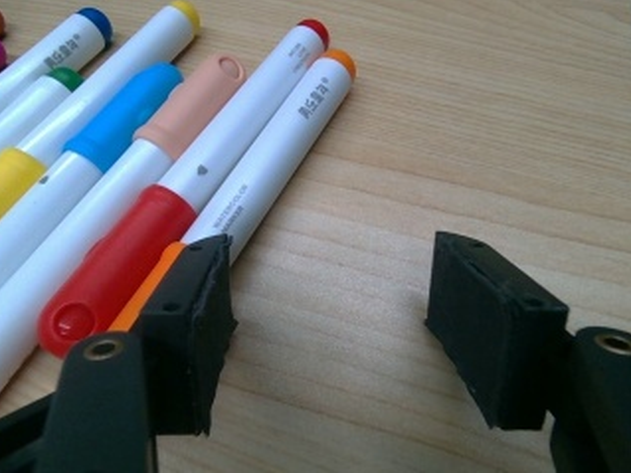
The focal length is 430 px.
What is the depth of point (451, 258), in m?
0.08
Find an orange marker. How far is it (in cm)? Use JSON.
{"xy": [271, 161], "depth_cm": 12.1}
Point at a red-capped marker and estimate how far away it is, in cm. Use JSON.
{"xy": [175, 208], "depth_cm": 11.2}
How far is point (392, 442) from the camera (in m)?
0.10
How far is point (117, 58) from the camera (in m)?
0.15
